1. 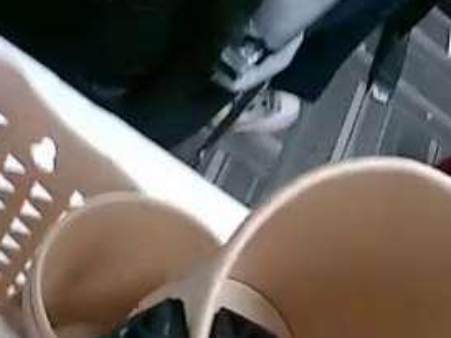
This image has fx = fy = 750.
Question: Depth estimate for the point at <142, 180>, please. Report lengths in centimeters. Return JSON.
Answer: {"answer_cm": 50}

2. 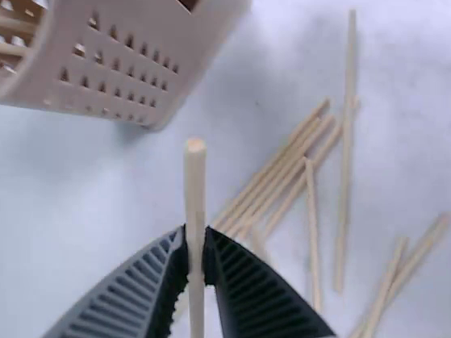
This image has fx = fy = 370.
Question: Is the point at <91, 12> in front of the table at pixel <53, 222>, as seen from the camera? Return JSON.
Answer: {"answer": true}

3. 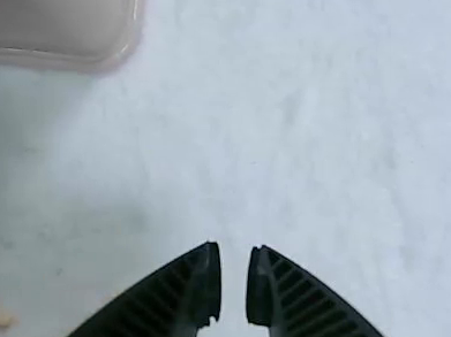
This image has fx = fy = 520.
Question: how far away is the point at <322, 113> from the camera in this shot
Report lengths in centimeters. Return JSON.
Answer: {"answer_cm": 19}

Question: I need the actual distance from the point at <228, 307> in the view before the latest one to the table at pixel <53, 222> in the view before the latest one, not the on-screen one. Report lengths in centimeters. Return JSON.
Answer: {"answer_cm": 27}

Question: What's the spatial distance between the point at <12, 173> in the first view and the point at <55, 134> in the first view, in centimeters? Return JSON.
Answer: {"answer_cm": 4}

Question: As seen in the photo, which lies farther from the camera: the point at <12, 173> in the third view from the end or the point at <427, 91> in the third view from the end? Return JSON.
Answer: {"answer": "point at <427, 91> in the third view from the end"}

